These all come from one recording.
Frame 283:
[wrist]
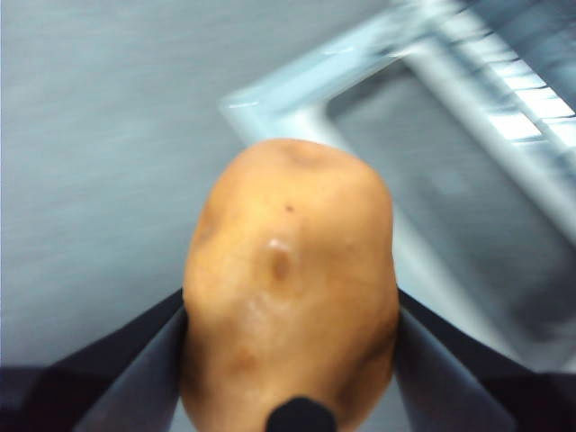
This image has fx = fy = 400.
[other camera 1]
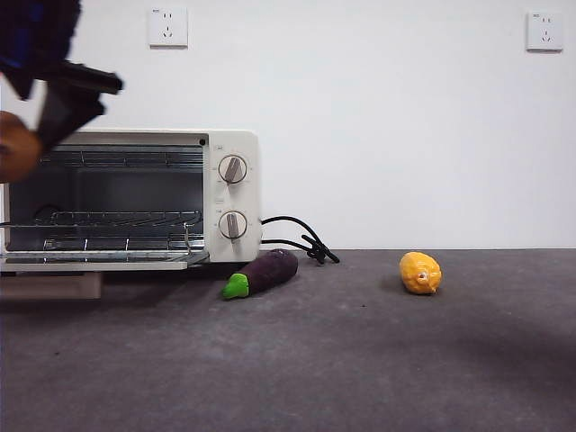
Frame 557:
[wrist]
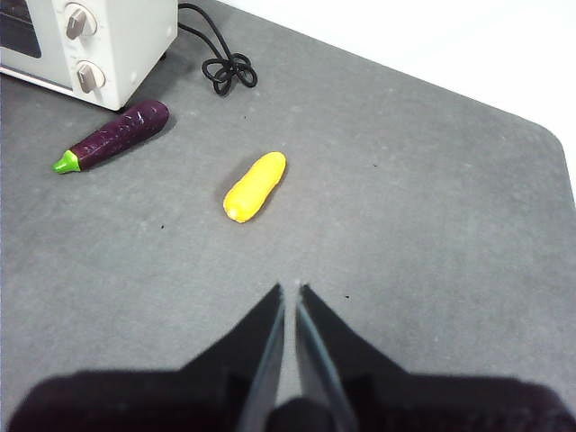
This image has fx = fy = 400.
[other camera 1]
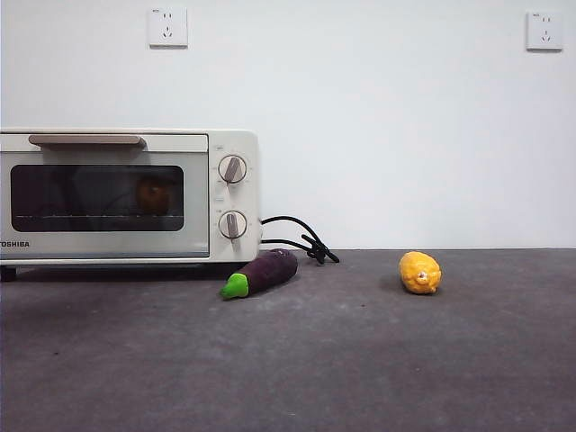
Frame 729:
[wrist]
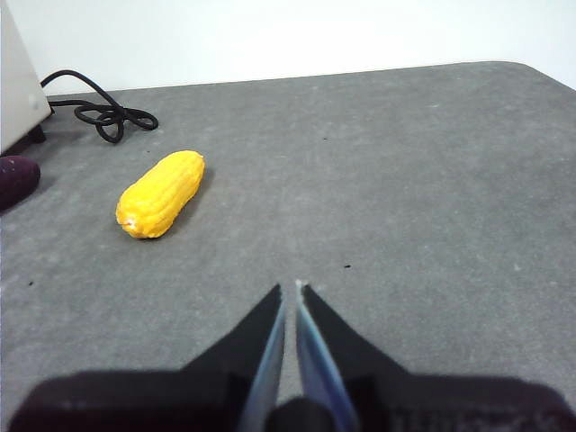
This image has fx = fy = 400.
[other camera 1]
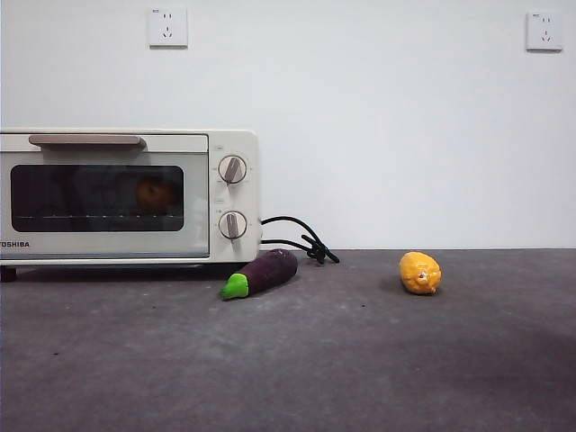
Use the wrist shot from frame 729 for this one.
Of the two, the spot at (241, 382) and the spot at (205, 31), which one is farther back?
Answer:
The spot at (205, 31)
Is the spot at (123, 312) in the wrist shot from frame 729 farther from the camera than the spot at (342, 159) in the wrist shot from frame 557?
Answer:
No
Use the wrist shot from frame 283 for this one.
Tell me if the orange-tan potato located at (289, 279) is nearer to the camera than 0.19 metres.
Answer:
Yes
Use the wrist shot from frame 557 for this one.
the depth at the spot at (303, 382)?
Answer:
Around 0.113 metres
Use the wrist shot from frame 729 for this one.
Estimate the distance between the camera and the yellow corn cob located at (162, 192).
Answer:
Around 0.348 metres
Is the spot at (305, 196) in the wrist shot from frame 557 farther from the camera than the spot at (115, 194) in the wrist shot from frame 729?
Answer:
Yes
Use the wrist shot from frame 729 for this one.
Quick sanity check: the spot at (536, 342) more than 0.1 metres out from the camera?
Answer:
Yes
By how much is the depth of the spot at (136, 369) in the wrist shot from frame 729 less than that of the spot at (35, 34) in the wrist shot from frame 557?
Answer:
0.236 metres
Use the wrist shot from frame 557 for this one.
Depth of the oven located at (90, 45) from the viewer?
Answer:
Around 0.471 metres
